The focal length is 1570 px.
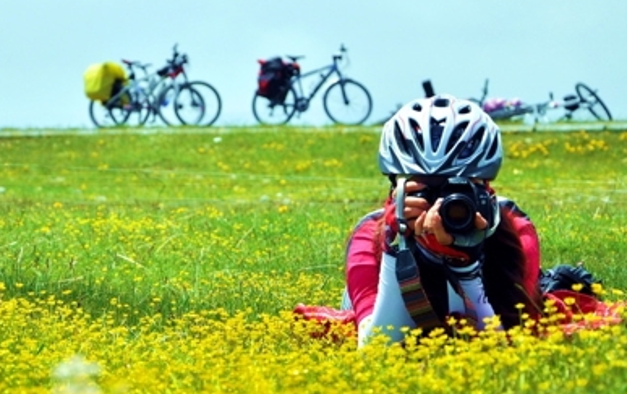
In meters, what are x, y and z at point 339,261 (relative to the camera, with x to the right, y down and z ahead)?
(0.19, 0.48, 11.53)

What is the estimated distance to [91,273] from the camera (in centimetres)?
1058

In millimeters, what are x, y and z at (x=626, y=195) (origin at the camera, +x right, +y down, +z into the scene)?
(3766, -19, 18977)

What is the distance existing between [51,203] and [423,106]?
12659mm

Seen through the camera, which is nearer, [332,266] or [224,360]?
[224,360]

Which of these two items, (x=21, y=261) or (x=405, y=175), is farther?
(x=21, y=261)

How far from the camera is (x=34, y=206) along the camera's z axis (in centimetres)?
1793

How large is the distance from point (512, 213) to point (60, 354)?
7.12 ft

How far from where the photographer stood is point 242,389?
5769mm

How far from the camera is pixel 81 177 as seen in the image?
24.3 metres

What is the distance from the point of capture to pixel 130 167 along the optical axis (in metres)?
26.0

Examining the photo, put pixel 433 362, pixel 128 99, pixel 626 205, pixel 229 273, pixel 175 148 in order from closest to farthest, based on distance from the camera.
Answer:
pixel 433 362 → pixel 229 273 → pixel 626 205 → pixel 175 148 → pixel 128 99

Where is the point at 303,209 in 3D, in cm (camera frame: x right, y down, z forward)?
(-10, 14, 1670)

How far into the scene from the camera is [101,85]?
3565 cm

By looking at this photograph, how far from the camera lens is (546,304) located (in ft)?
21.1

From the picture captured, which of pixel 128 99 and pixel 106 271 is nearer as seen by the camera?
pixel 106 271

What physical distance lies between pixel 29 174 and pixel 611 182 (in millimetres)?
9352

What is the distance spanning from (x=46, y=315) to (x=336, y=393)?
11.6 feet

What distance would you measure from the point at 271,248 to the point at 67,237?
1.92 metres

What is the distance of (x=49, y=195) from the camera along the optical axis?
68.2 ft

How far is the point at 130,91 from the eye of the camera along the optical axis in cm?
3600

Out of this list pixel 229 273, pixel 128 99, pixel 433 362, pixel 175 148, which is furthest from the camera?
pixel 128 99

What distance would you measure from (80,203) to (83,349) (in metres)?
11.5
